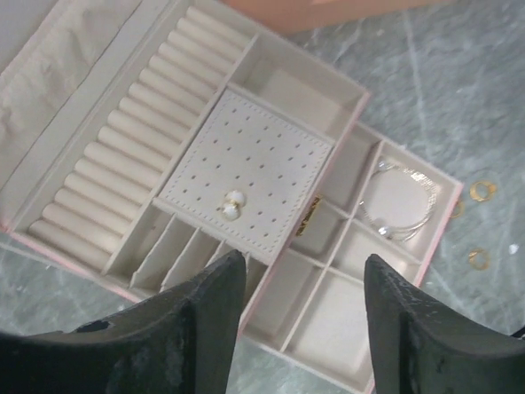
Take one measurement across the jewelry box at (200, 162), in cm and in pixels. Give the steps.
Real size ≈ 34.1 cm
Edges: (2, 74), (428, 264)
Size in pixels = √((428 - 2)² + (264 - 74)²) = 466 px
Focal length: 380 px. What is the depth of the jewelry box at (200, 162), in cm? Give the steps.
Depth = focal length × real size / size in pixels = 380 × 34.1 / 466 = 27.8 cm
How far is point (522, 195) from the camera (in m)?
0.416
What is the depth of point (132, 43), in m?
0.286
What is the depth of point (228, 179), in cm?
29.0
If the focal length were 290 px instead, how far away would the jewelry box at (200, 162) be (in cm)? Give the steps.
Depth = focal length × real size / size in pixels = 290 × 34.1 / 466 = 21.2 cm
